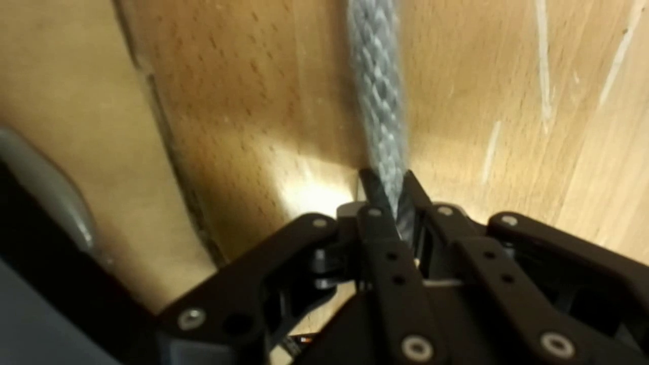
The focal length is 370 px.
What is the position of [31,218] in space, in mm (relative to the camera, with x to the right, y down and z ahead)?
(-67, 8, 84)

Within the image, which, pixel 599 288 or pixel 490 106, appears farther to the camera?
pixel 490 106

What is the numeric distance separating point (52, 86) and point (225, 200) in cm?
9.0

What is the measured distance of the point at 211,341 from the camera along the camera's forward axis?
78 millimetres

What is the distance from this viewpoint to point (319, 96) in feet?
0.477

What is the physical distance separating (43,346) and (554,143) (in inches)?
7.79

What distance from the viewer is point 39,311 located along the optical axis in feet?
0.274

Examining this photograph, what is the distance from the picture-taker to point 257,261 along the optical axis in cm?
9.9

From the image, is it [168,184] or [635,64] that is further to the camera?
[635,64]

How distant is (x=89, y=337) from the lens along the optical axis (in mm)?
90

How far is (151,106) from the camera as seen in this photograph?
86mm

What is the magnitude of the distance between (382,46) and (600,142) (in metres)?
0.117

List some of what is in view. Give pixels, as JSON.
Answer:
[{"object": "rope", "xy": [380, 85]}]

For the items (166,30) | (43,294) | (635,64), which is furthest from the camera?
(635,64)

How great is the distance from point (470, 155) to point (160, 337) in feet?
0.465

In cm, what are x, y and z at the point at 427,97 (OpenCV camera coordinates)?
(4.1, -3.5, 15.1)

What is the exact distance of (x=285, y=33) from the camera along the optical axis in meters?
0.132

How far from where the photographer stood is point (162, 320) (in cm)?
7.8
